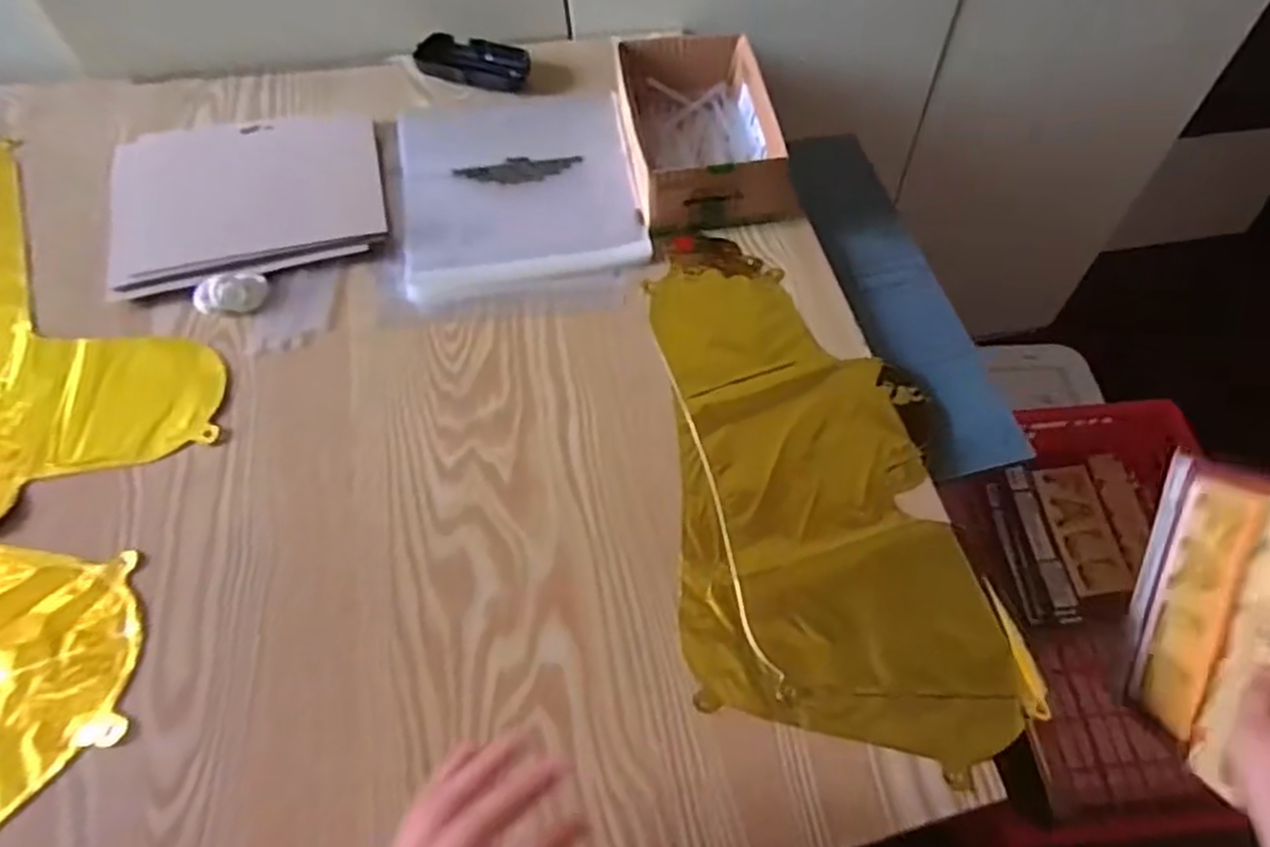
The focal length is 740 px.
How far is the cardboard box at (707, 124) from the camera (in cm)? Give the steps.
Edges: (684, 35), (724, 229)
True size: about 17.8 cm
Apparent size = sqrt((724 - 684)^2 + (229 - 35)^2) = 198 px
Depth = focal length * true size / apparent size = 740 * 17.8 / 198 = 66.5 cm
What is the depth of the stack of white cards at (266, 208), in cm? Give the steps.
Edges: (109, 222), (382, 182)
True size: about 23.4 cm
Apparent size = sqrt((382 - 109)^2 + (222 - 182)^2) = 276 px
Depth = focal length * true size / apparent size = 740 * 23.4 / 276 = 62.7 cm
